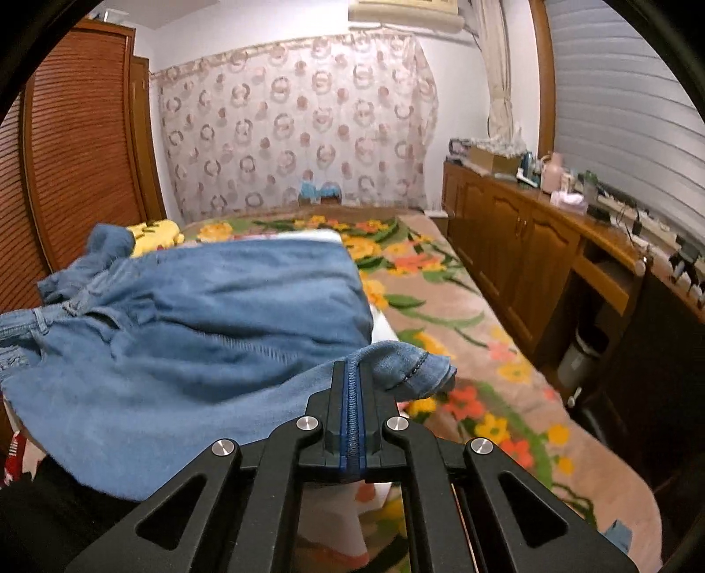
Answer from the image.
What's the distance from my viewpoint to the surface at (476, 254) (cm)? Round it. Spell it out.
one hundred sixty-seven centimetres
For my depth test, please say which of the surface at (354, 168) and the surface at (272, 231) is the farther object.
the surface at (354, 168)
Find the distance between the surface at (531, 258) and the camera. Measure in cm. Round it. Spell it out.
one hundred thirteen centimetres
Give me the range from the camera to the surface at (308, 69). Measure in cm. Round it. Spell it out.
one hundred fifty-one centimetres
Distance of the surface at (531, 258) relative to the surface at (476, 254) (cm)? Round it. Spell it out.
fifty-six centimetres
